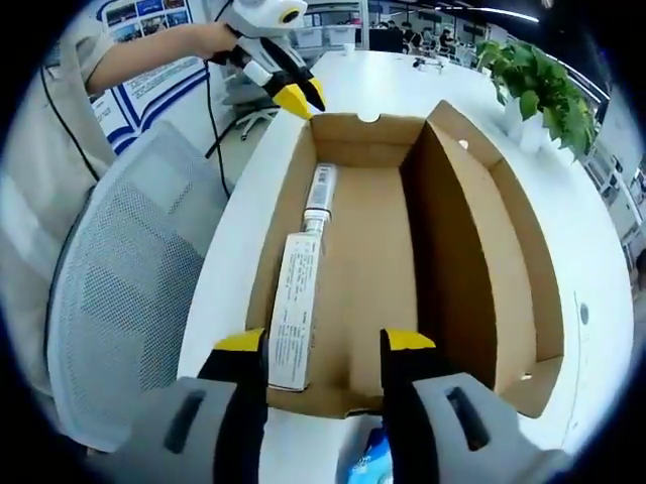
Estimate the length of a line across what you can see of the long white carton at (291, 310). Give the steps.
True size ≈ 2.7 cm
Endpoints: (273, 309), (313, 313)
Size in the image = √((313 − 273)² + (313 − 309)²) = 40 px
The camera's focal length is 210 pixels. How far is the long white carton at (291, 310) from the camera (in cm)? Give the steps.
Distance = focal length × true size ÷ size in the image = 210 × 2.7 ÷ 40 = 14.2 cm
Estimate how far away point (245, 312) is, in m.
0.204
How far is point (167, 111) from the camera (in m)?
1.072
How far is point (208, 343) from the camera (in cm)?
18.6
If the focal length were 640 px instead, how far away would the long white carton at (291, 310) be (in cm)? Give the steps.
Distance = focal length × true size ÷ size in the image = 640 × 2.7 ÷ 40 = 43.2 cm
